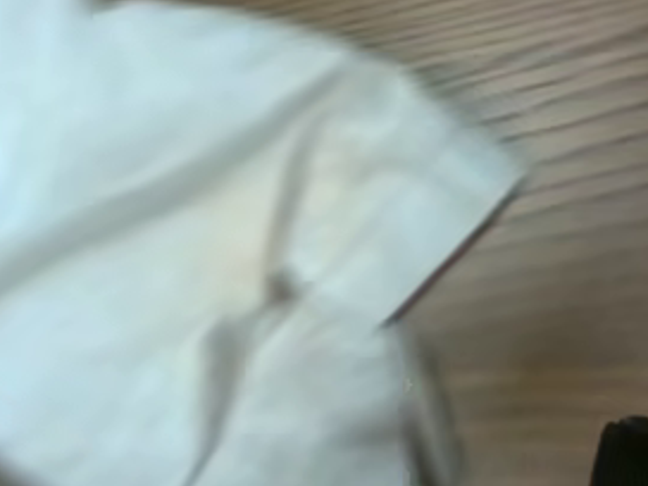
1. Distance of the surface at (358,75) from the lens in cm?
30.4 cm
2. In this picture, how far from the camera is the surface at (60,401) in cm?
33.0 cm
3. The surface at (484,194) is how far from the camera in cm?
29.5 cm
